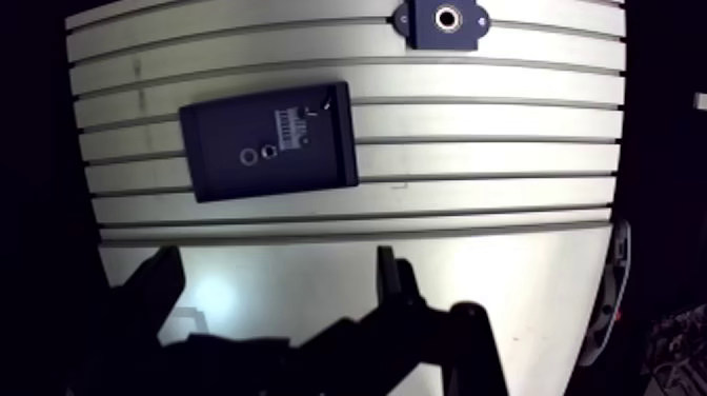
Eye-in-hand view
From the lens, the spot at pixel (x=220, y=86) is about 473 millimeters away.
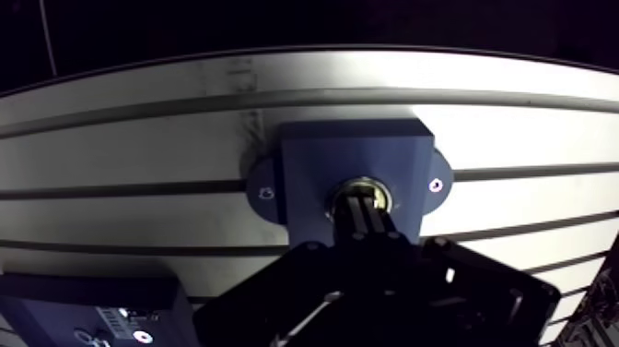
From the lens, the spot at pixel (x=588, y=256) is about 250 millimeters away.
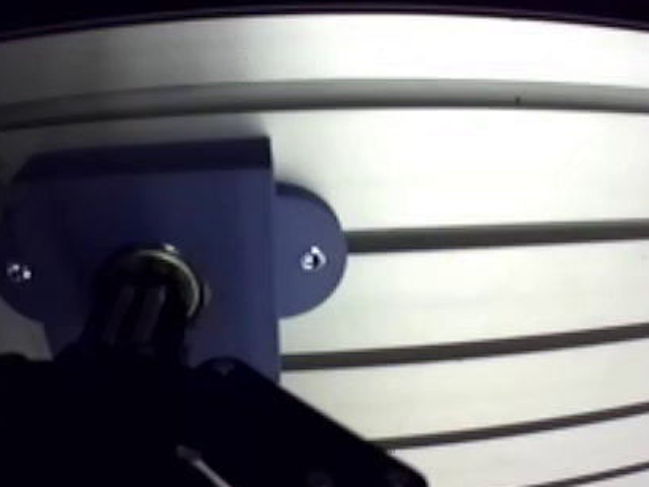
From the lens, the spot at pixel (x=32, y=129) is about 169 millimeters away.
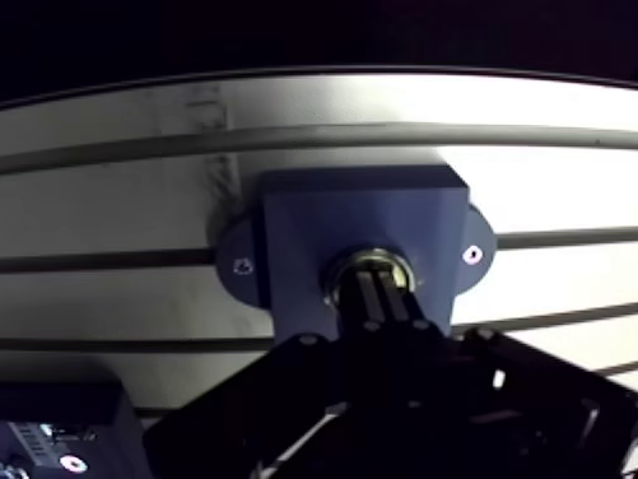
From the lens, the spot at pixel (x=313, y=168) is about 187 millimeters away.
